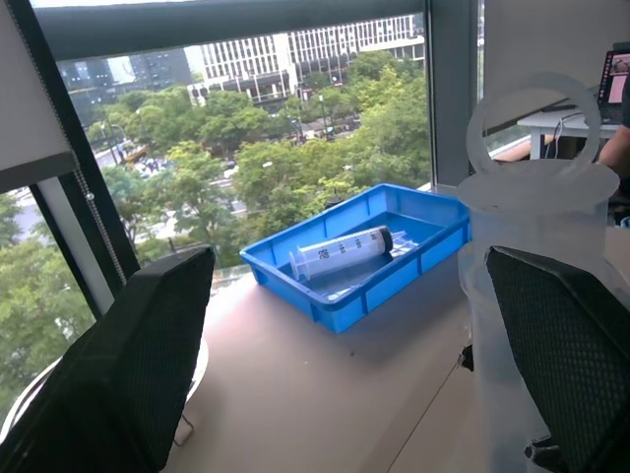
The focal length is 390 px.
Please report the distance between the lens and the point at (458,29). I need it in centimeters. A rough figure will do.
Looks like 98 cm.
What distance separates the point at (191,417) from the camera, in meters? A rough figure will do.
It's 0.40 m away.
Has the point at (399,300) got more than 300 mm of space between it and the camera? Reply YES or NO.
YES
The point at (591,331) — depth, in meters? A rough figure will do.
I'd estimate 0.06 m.
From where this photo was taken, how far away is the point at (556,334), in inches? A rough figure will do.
Looks like 3 in.
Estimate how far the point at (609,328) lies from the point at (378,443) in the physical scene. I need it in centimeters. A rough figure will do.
I get 32 cm.
